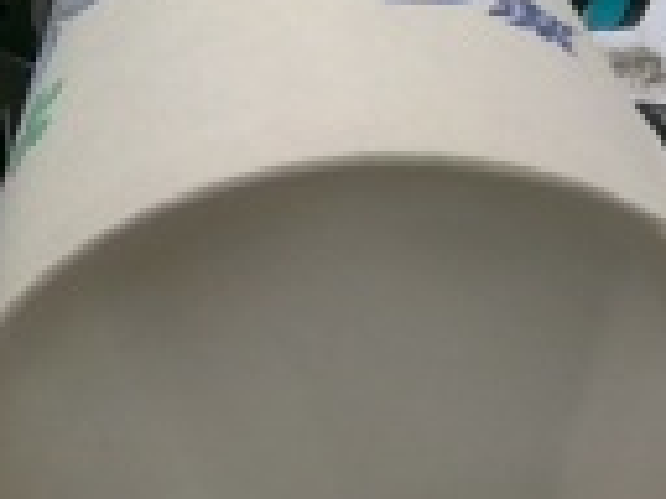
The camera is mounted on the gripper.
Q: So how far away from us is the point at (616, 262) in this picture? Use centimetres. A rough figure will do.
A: Around 7 centimetres.
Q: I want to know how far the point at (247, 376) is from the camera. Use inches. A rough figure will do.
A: Its depth is about 3 inches.
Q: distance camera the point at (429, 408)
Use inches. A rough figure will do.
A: Roughly 3 inches from the viewpoint.
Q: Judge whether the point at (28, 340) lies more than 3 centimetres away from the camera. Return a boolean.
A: True
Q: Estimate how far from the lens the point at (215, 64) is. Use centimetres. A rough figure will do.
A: Somewhere near 7 centimetres.
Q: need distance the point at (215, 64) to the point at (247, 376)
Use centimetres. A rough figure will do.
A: I get 2 centimetres.
